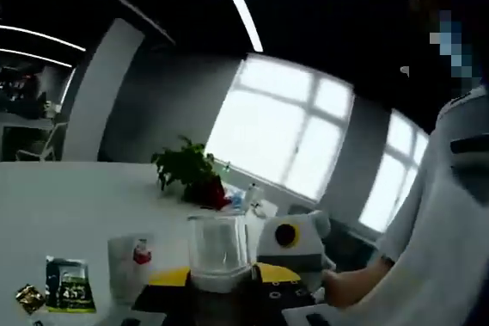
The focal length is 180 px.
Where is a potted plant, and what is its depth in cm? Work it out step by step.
Location: (187, 166)
Opposite edges: (161, 186), (213, 167)
Size in pixels = sqrt((213 - 161)^2 + (186 - 167)^2) = 55 px
Physical size ≈ 33.4 cm
Distance = focal length * physical size / size in pixels = 180 * 33.4 / 55 = 109.3 cm
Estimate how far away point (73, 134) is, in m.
1.980
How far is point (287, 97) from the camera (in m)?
2.234
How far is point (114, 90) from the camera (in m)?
2.299
